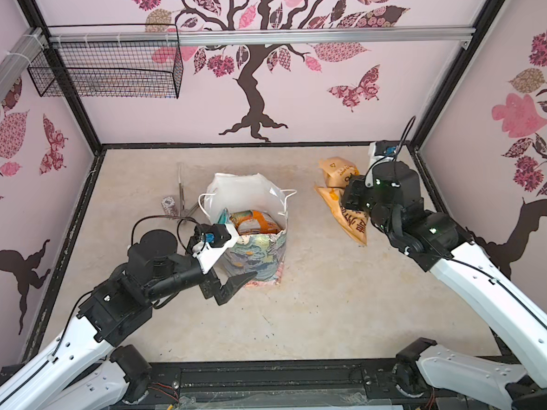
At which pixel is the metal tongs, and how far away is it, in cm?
(180, 188), 109.4 cm
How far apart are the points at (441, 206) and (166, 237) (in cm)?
98.0
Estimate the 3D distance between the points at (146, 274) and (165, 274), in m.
0.035
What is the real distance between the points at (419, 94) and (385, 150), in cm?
66.0
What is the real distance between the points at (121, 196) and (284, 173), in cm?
54.9
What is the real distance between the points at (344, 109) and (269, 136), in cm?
28.4
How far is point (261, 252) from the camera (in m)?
0.754
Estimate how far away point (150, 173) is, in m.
1.171
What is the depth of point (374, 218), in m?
0.598
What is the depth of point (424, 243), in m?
0.497
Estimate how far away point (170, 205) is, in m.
1.003
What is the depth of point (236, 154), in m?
1.218
